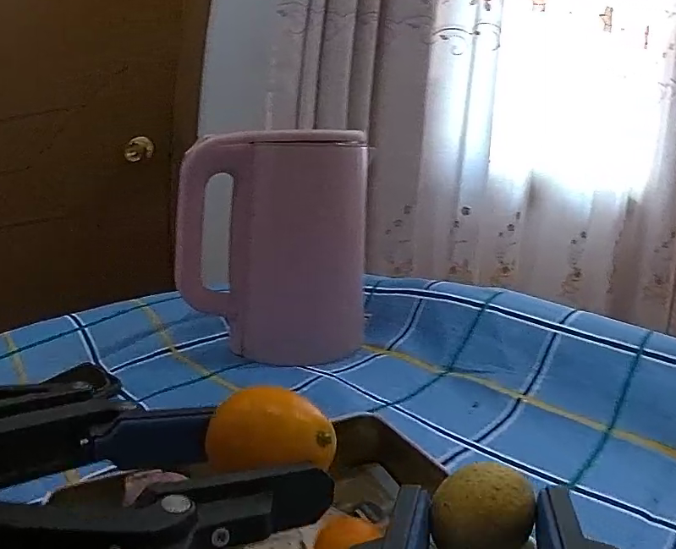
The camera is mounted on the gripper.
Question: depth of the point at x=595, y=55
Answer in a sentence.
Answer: I'd say 110.4 centimeters.

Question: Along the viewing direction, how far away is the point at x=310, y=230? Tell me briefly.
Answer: Roughly 46.3 centimeters from the viewpoint.

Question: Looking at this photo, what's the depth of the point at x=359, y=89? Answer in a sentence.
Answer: The depth is 103.4 centimeters.

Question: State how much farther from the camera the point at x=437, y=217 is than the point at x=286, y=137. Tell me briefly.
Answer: Approximately 69.5 centimeters.

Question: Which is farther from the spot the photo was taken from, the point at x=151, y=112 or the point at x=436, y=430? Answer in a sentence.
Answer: The point at x=151, y=112 is deeper.

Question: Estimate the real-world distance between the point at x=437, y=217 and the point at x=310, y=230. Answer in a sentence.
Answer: I'd say 71.8 centimeters.

